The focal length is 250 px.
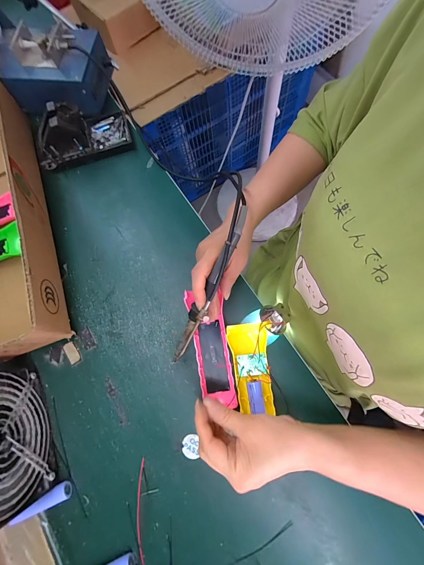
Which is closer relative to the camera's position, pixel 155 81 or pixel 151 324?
pixel 151 324

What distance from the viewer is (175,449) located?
0.316 meters

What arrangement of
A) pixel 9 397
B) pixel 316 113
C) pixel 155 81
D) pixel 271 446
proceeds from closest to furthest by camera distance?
pixel 271 446 < pixel 9 397 < pixel 316 113 < pixel 155 81

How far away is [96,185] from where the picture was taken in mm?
426

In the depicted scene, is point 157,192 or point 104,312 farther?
point 157,192

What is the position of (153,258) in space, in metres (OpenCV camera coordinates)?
(-0.090, -0.037, 0.385)

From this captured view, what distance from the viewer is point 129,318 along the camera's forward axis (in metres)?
0.363

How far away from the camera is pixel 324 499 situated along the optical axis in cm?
30.0

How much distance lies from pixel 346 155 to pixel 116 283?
326mm

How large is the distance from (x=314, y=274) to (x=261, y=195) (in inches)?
5.79

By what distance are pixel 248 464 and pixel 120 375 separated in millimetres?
201

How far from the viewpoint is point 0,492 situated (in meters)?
0.238

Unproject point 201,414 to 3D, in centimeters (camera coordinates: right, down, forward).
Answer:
(-1.0, 13.3, 25.2)

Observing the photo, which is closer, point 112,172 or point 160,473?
point 160,473

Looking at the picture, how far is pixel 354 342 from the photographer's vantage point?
209mm

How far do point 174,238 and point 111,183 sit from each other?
0.147m

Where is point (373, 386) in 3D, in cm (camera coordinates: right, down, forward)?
(13.1, 8.5, 20.4)

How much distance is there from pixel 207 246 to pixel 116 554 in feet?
1.213

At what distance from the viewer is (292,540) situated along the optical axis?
28.5 cm

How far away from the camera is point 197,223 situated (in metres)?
0.398

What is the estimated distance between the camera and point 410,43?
0.590 feet

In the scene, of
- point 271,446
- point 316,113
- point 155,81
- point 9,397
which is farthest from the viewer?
point 155,81

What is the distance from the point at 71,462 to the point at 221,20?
698mm
